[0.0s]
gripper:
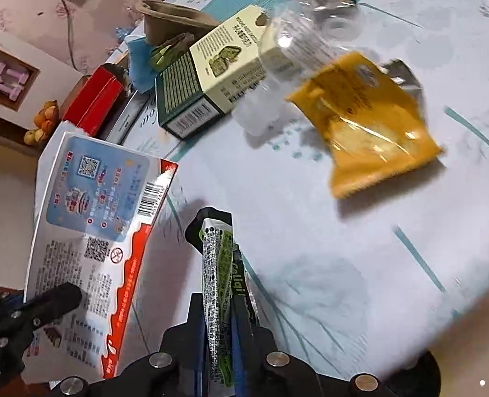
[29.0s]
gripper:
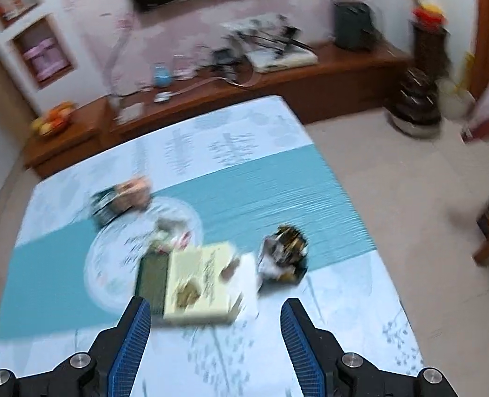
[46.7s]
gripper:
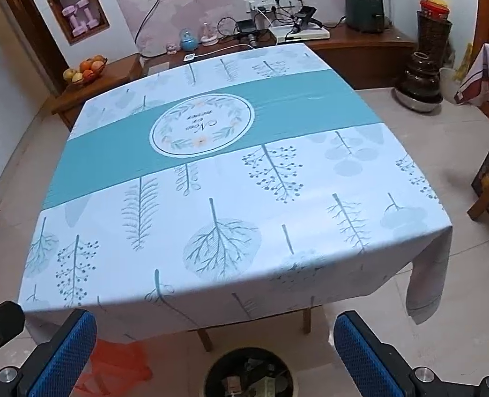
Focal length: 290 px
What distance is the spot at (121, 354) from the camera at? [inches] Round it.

The depth of the spot at (121, 354) is 31 inches.

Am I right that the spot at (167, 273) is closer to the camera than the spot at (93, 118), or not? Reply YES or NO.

YES.

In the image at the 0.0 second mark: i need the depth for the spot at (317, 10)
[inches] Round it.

The depth of the spot at (317, 10) is 8 inches.

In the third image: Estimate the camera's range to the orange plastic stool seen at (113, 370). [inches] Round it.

The estimated depth of the orange plastic stool seen at (113, 370) from the camera is 29 inches.

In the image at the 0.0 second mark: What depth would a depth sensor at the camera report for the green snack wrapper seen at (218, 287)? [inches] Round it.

From the lens, the green snack wrapper seen at (218, 287) is about 4 inches away.

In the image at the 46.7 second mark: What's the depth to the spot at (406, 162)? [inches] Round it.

The camera sees the spot at (406, 162) at a depth of 17 inches.

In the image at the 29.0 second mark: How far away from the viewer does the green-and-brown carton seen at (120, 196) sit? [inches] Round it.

The camera depth at the green-and-brown carton seen at (120, 196) is 19 inches.

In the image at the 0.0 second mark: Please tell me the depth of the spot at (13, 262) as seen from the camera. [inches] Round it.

Seen from the camera, the spot at (13, 262) lies at a depth of 73 inches.

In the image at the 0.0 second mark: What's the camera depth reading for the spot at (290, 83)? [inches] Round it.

The spot at (290, 83) appears at a camera distance of 7 inches.

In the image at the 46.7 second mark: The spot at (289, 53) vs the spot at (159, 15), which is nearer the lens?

In the depth comparison of the spot at (289, 53) and the spot at (159, 15), the closer one is the spot at (289, 53).

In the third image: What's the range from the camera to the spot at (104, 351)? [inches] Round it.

As far as I can tell, the spot at (104, 351) is 28 inches from the camera.

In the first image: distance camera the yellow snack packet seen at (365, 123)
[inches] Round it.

The yellow snack packet seen at (365, 123) sits 6 inches from the camera.

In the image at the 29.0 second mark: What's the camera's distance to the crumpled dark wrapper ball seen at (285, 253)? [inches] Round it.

The distance from the camera to the crumpled dark wrapper ball seen at (285, 253) is 13 inches.

